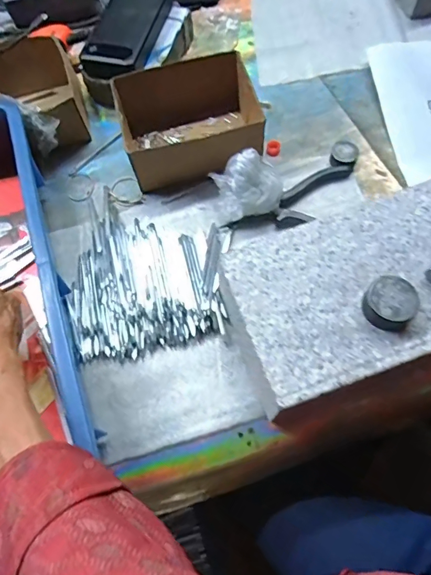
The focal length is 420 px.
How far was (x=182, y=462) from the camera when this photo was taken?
0.379 metres

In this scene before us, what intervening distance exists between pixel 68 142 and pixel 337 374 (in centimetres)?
43.2

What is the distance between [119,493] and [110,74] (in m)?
0.475

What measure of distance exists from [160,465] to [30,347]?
0.566 feet

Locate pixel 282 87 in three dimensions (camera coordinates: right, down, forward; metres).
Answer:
(0.089, -0.265, 0.558)

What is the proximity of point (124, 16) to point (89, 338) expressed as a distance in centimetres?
42.2

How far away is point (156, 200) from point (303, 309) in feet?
0.785

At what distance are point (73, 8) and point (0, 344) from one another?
59.3cm

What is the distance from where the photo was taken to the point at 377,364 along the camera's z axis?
1.049ft

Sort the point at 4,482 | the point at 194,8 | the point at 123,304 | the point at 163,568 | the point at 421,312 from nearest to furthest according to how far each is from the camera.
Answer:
1. the point at 163,568
2. the point at 4,482
3. the point at 421,312
4. the point at 123,304
5. the point at 194,8

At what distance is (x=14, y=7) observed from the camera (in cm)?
64.1

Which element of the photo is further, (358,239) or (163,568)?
(358,239)

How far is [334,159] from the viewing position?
48.6 cm

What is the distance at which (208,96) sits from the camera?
51.8cm

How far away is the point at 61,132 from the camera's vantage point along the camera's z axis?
0.521 metres

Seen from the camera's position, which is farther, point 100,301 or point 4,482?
point 100,301

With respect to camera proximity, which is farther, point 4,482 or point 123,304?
point 123,304

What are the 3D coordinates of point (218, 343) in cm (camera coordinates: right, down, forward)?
(0.3, 5.5, 41.1)

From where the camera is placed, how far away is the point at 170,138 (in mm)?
529

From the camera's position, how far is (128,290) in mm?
419

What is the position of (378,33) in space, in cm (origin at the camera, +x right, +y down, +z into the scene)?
(22.4, -34.8, 57.7)

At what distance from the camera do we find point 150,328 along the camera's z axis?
412 mm

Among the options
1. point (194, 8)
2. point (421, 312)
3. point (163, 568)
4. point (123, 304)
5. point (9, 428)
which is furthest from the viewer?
point (194, 8)
